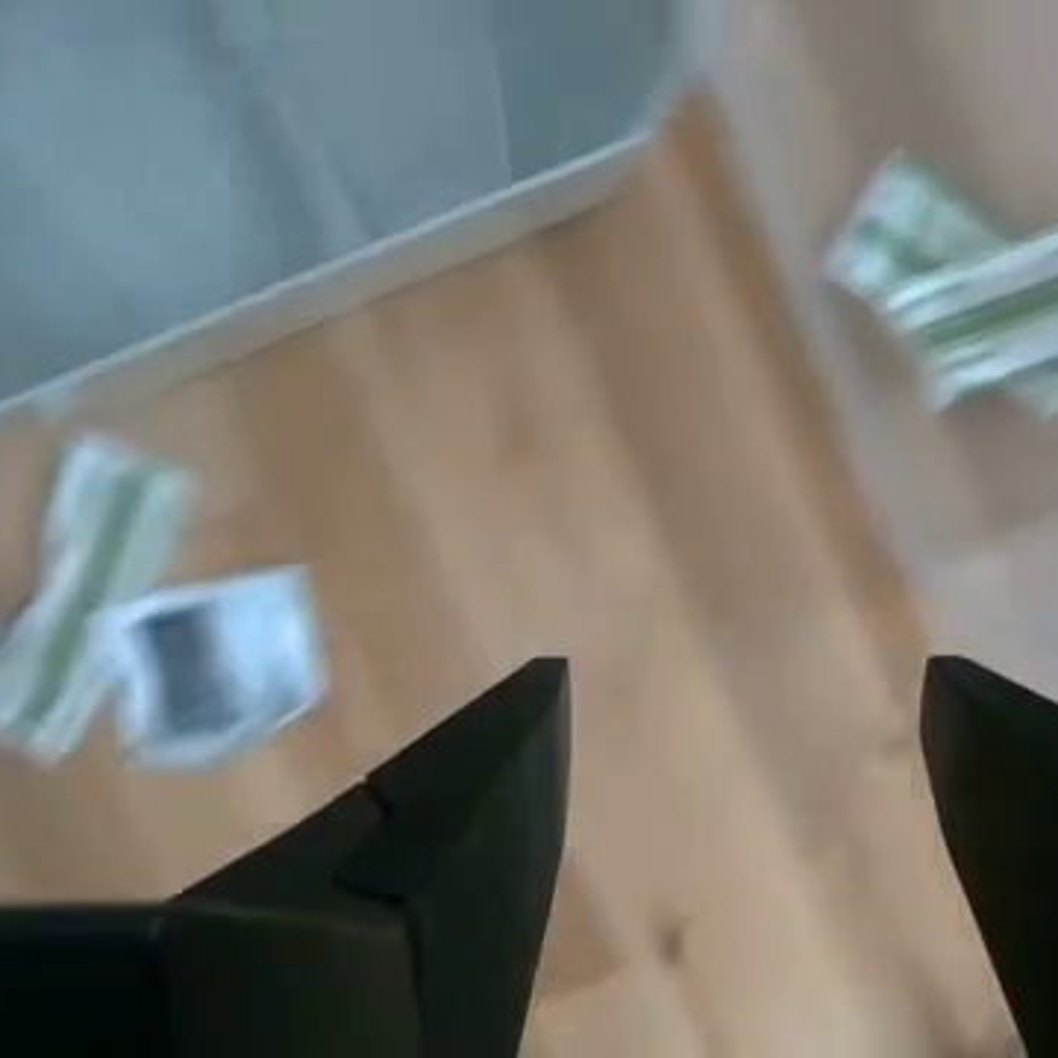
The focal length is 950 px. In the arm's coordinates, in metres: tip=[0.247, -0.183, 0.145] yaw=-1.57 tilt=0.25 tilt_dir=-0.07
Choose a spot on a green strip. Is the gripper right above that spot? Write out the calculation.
Green strip: at (1015, 310)
Going straight down, the gripper lands at: (703, 531)
Gap right in the image ≈ 0.081 m
Gap up in the image ≈ 0.059 m
Image right, in the arm's axes = (cos(yaw), sin(yaw)) = (cos(-1.57), sin(-1.57)) = (0.001, -1.000)
Image up, in the arm's axes = (-sin(yaw), cos(yaw)) = (1.000, 0.001)
Move = gap right · image right + gap up · image up = 0.081 · (0.001, -1.000) + 0.059 · (1.000, 0.001) = (0.059, -0.081) m
Goal = tip + move = (0.247, -0.183) + (0.059, -0.081) = (0.306, -0.264) m
Distance to move = √(0.059² + (-0.081)²) = 0.100 m
Lined up (within 0.02 m)? 0.100 ≥ 0.02, so no
